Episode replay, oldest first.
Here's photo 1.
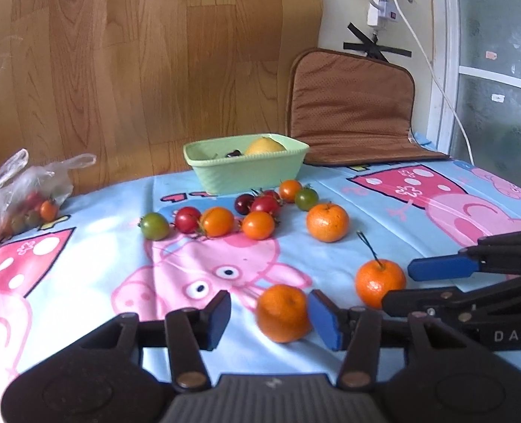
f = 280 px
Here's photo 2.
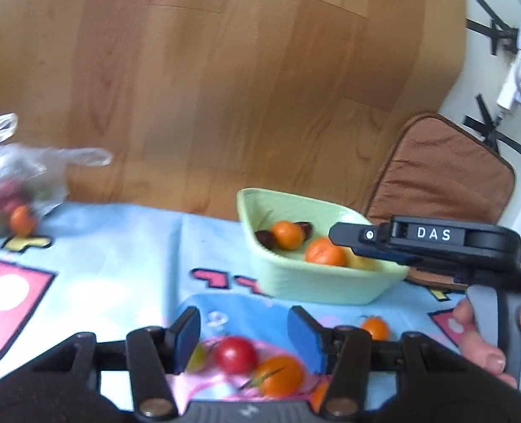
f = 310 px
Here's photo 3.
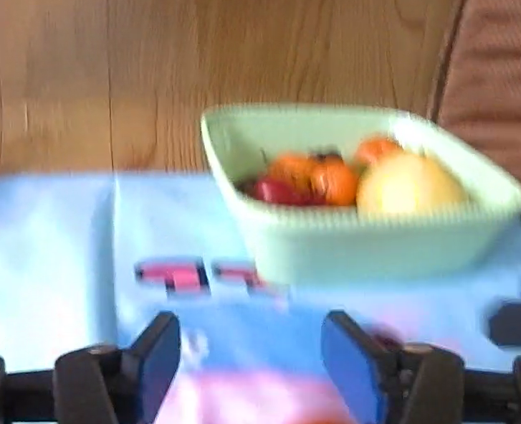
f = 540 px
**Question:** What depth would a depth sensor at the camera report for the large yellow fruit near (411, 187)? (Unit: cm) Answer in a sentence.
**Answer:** The camera is separated from the large yellow fruit near (411, 187) by 27.7 cm.

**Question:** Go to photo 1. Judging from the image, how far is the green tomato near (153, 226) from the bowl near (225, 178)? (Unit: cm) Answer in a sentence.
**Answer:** From the green tomato near (153, 226) to the bowl near (225, 178) it is 12.6 cm.

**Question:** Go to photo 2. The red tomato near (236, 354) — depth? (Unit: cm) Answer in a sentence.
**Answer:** The camera is separated from the red tomato near (236, 354) by 19.0 cm.

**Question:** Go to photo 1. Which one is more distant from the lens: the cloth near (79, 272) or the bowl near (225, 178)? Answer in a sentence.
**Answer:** Between the cloth near (79, 272) and the bowl near (225, 178), the more distant from the lens is the bowl.

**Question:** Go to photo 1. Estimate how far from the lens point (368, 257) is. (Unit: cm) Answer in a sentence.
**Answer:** From the lens, point (368, 257) is about 23.5 cm away.

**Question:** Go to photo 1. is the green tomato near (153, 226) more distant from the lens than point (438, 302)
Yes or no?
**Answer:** yes

